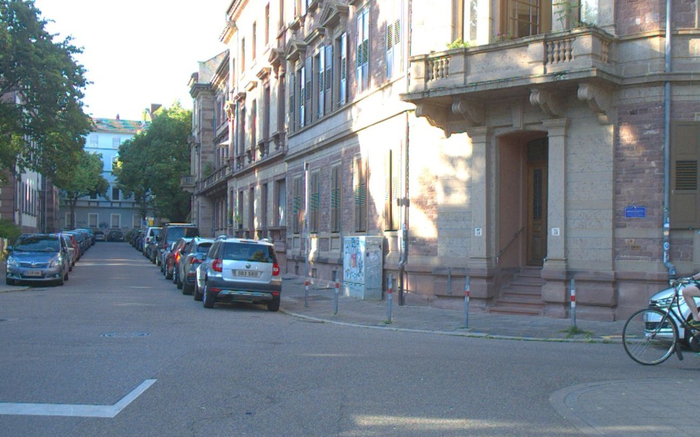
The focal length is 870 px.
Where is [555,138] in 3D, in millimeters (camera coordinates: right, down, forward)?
(4368, -1619, 18541)

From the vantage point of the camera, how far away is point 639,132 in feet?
57.4

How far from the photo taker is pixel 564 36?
17.6 m

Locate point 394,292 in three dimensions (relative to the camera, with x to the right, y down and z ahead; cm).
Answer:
(113, 177, 2194)

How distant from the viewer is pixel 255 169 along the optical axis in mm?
42443

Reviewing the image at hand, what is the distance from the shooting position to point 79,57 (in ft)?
122

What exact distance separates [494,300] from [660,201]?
4231 millimetres

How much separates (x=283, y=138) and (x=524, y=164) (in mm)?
16842

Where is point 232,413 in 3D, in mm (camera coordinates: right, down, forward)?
(-957, 1511, 7082)

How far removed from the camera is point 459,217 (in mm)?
20338

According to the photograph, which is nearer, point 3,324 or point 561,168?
point 3,324

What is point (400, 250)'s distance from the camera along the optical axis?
2211 centimetres

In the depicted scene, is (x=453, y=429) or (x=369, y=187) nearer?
(x=453, y=429)

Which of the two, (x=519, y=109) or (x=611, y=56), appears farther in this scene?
(x=519, y=109)

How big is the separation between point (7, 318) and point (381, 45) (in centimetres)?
1324

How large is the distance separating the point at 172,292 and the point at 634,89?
37.7 feet

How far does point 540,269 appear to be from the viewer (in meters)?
20.0

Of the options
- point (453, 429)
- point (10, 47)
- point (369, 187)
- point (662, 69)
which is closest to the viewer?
point (453, 429)

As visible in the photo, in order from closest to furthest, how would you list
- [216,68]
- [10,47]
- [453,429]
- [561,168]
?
1. [453,429]
2. [561,168]
3. [10,47]
4. [216,68]

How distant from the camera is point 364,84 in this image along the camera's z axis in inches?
992

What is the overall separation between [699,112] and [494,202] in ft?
15.7

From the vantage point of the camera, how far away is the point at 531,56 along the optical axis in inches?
708

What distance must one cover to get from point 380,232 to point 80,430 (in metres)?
17.0
